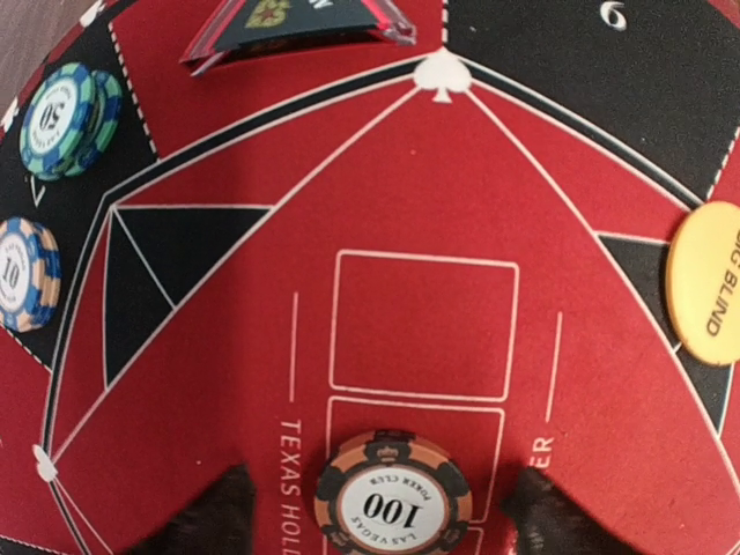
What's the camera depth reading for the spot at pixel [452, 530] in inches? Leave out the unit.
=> 3.3
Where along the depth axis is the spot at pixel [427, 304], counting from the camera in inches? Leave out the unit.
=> 3.7
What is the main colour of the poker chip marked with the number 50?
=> The chip marked 50 is mainly green, with blue sections and a white centre.
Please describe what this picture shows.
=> The picture shows a red and black poker playing surface with several numbered chips, a round marker and part of a dark package with reddish edges, while the dark tips of a gripper are visible at the bottom.
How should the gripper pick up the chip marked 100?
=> The gripper should close its fingers gently on opposite sides of the chip's rim and then lift it straight up.
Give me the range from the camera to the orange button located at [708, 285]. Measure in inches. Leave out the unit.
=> 3.3
